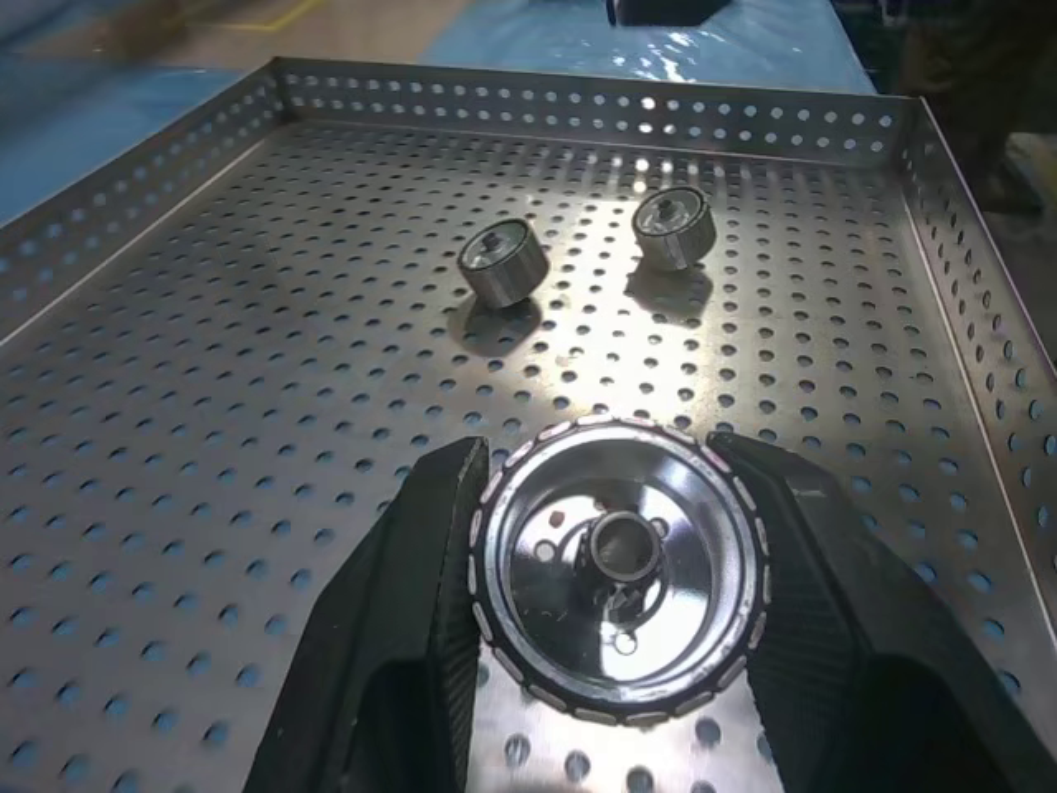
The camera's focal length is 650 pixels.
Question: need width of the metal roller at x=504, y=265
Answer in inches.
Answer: 1.3 in

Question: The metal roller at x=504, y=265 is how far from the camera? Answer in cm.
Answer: 26.2 cm

